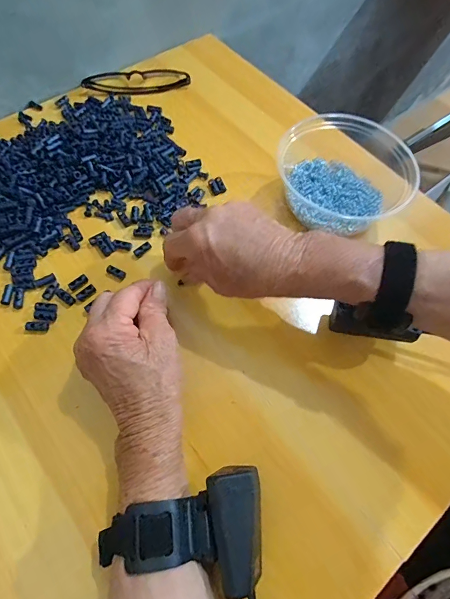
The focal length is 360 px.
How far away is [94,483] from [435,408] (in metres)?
0.29

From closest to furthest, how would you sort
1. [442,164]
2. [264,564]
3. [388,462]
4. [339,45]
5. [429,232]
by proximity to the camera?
[264,564] → [388,462] → [429,232] → [339,45] → [442,164]

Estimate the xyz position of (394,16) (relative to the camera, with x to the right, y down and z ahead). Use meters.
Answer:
(0.378, -0.631, 0.812)

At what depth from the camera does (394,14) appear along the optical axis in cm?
80.7

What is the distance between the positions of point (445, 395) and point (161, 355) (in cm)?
24.8

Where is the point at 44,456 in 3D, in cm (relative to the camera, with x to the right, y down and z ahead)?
(-13.9, 12.1, 28.1)

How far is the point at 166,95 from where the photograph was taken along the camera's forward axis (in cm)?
47.2

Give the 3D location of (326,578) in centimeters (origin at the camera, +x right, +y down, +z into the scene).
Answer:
(7.1, 19.6, 25.5)

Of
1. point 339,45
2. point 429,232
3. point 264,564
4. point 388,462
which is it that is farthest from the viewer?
point 339,45

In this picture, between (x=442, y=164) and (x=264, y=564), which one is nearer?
(x=264, y=564)

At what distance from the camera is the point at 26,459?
0.28 m

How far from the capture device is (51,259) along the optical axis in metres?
0.36

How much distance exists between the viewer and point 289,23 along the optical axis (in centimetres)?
65.3

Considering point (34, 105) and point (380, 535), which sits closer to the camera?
point (380, 535)

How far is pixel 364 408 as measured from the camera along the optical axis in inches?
12.17

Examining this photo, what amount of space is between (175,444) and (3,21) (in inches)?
18.69

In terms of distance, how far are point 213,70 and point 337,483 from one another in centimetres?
52.4

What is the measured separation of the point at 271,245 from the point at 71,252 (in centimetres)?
20.9

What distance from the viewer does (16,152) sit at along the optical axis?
40.7 centimetres

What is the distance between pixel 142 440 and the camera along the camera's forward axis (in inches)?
9.58

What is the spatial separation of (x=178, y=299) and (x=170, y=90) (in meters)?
0.30

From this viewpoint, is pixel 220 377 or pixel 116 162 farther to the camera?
pixel 116 162

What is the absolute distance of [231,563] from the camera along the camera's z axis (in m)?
0.23
